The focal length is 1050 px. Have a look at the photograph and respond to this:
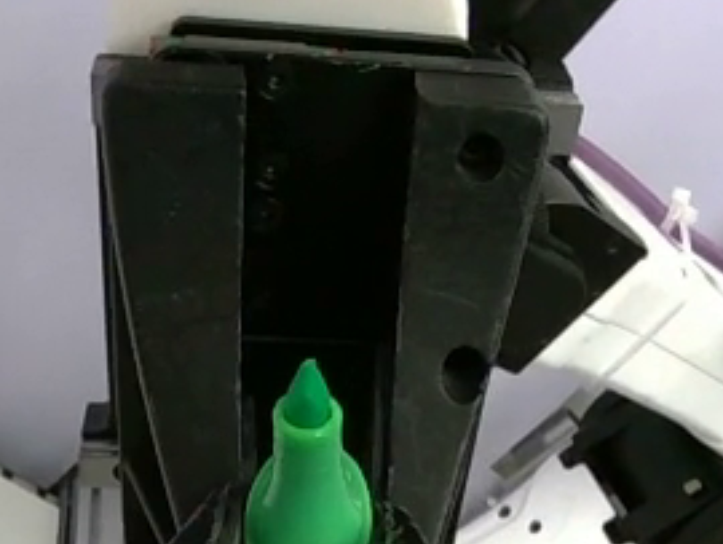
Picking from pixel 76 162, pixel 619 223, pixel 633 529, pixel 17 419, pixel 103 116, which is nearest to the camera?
pixel 103 116

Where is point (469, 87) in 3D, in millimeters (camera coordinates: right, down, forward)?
(16, -27, 161)

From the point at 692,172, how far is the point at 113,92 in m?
0.697

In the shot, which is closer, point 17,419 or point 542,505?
point 542,505

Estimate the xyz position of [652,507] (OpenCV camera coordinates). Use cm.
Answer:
(13.4, 10.9, 47.6)

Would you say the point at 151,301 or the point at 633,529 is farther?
the point at 633,529

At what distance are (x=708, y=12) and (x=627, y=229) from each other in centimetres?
46.6

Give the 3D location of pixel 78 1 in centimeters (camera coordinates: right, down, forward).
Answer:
(-16.3, -15.4, 62.6)

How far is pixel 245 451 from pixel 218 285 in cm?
2.8

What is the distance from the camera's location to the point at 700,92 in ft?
2.482

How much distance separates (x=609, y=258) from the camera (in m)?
0.310

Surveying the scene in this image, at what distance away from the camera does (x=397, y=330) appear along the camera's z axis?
0.163 m

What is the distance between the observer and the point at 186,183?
157mm

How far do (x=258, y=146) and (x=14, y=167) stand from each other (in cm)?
53.9

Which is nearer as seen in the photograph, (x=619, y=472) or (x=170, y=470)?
(x=170, y=470)

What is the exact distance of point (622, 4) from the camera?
71.3 centimetres

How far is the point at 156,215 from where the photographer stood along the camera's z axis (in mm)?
157

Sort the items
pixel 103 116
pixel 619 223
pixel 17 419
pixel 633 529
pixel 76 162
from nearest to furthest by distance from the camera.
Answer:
pixel 103 116 < pixel 619 223 < pixel 633 529 < pixel 76 162 < pixel 17 419

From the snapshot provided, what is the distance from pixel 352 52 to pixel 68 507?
2.188 feet

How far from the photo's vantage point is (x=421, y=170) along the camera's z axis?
15.9cm

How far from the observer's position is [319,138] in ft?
0.557

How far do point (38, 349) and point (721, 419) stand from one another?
1.597ft

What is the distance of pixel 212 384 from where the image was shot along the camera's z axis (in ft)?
0.519
